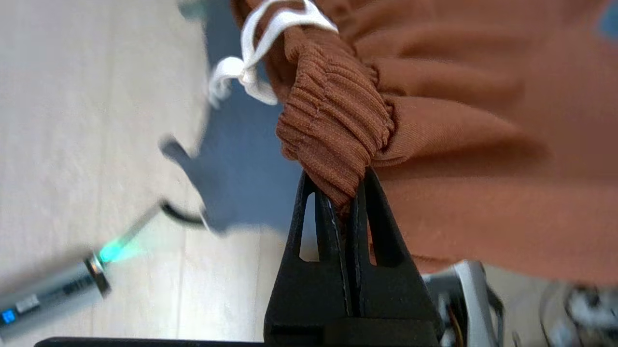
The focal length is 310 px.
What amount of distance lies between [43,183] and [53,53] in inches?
12.05

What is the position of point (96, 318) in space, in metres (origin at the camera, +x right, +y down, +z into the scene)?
(-0.529, 0.344, 0.775)

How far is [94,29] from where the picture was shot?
74.0cm

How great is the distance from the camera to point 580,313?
109.8cm

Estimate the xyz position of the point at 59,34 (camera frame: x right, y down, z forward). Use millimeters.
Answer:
(-583, -340, 725)

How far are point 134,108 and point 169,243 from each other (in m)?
0.351

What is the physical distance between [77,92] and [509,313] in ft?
4.701

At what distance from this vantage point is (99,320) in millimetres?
777

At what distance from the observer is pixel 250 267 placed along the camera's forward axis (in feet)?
2.844

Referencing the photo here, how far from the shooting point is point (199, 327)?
845 mm

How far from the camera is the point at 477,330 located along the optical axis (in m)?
0.751

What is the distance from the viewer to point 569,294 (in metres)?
1.115

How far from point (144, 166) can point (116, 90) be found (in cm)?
19.4

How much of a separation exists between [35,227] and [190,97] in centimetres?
47.3

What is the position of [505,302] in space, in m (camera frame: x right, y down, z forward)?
(0.664, 0.416, 1.056)

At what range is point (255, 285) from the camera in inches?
34.33

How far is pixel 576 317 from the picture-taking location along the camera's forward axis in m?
1.102

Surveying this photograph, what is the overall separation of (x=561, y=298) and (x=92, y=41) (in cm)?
164.4
